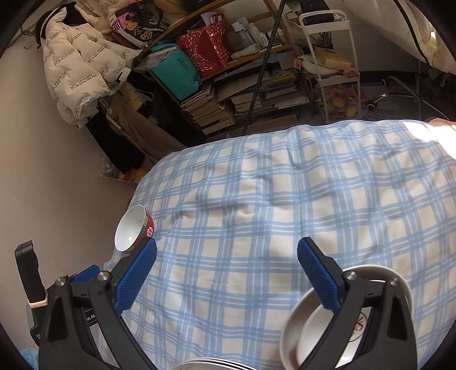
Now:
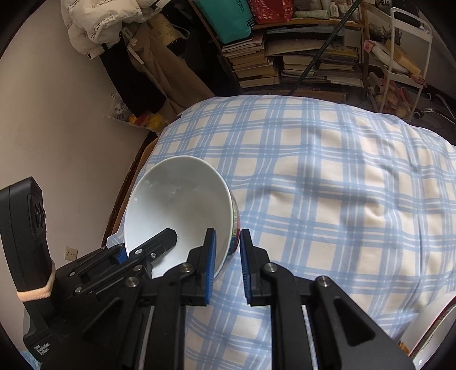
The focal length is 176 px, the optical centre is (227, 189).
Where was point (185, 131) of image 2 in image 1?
[147, 184]
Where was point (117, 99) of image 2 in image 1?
[106, 159]
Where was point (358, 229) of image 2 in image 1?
[233, 226]
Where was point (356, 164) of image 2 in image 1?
[235, 182]
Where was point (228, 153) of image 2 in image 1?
[166, 195]
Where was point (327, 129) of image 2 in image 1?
[218, 163]
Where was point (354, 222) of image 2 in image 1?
[230, 222]
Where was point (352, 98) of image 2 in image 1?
[304, 116]
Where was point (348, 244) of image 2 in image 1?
[227, 238]
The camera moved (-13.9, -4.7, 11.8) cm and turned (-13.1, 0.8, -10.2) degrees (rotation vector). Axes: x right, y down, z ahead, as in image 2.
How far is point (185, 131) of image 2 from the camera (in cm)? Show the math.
Same point in image 1: (147, 184)
Lens distortion: too large to triangulate
Estimated depth ≈ 34.1 cm
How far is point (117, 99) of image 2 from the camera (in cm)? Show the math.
Same point in image 1: (106, 159)
Lens distortion: too large to triangulate
Estimated depth ≈ 72.5 cm
